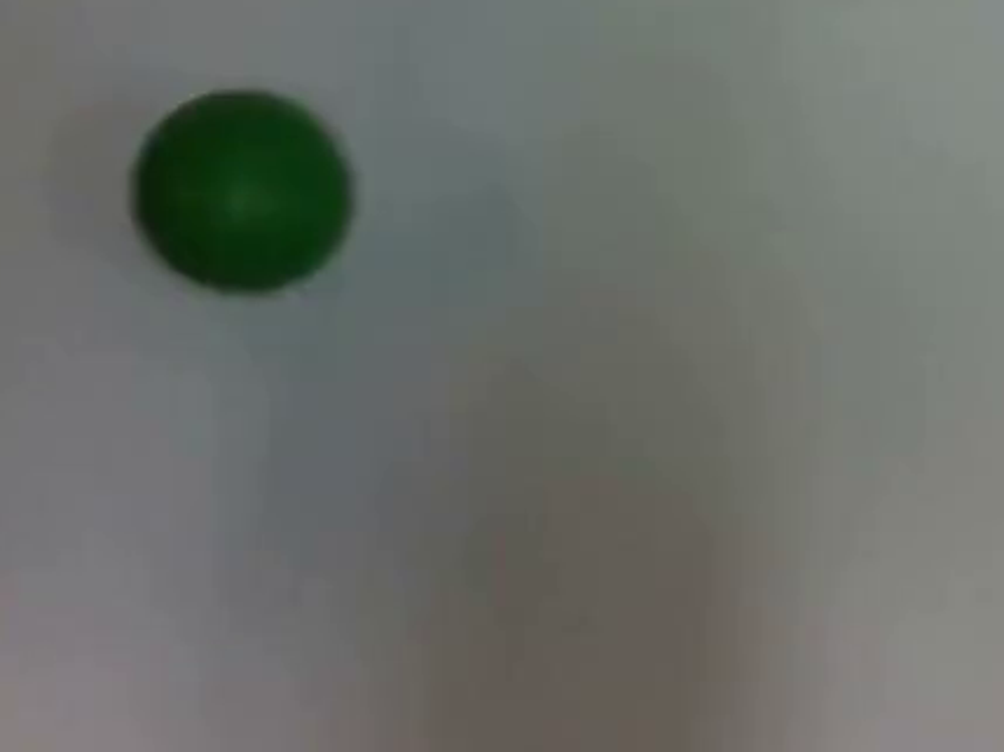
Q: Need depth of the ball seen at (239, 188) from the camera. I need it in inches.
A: 11.4 inches
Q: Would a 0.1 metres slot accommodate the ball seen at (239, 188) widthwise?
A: yes
